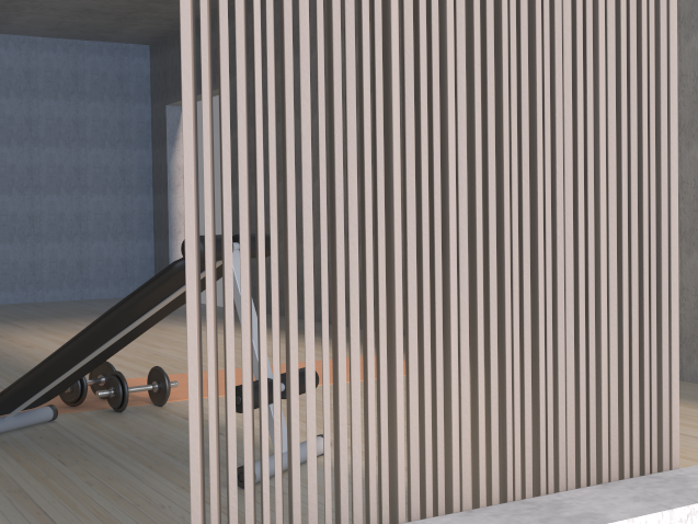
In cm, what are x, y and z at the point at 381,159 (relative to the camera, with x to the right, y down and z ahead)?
(6, -18, 167)

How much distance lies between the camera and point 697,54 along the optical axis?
15.0ft

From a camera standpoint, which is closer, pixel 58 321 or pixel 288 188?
pixel 288 188

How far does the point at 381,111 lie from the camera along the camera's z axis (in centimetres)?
167

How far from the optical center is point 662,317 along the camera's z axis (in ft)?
6.73

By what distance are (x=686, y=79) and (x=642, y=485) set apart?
3147 millimetres

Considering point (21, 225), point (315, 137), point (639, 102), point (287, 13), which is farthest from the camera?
point (21, 225)

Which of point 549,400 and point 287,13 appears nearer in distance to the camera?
point 287,13

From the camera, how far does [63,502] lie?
2.72 meters

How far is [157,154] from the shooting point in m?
10.5

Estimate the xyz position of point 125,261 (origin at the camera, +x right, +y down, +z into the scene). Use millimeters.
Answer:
(-2442, -6, 10493)

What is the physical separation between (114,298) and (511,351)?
8.98 metres

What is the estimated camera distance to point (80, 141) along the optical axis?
10194mm

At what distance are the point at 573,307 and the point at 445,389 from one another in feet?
1.04

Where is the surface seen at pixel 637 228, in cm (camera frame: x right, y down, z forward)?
(58, -7, 200)

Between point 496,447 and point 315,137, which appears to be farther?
point 315,137

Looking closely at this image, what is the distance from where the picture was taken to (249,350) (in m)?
1.55

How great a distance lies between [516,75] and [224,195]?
68cm

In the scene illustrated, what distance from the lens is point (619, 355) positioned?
6.60 ft

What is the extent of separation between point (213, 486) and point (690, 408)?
2997 mm

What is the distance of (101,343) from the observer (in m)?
3.35

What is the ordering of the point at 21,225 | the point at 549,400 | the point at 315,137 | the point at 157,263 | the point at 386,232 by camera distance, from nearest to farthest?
the point at 386,232
the point at 549,400
the point at 315,137
the point at 21,225
the point at 157,263

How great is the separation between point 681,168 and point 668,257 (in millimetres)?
2772
